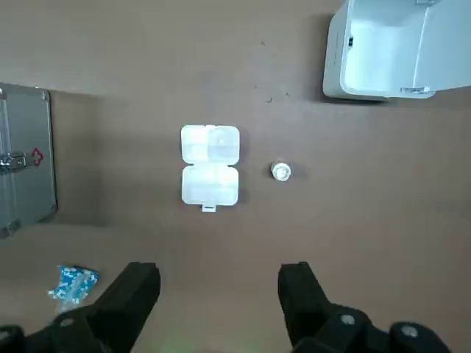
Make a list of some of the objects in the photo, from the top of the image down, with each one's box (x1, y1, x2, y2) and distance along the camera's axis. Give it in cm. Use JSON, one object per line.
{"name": "white plastic box", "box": [323, 0, 471, 99], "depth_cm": 51.0}
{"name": "silver metal case", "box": [0, 83, 57, 238], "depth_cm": 49.8}
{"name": "white plastic box", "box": [181, 125, 240, 212], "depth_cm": 56.1}
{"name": "small white bottle", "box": [271, 161, 291, 182], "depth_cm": 52.3}
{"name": "blue patterned packet", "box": [49, 266, 99, 313], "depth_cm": 59.5}

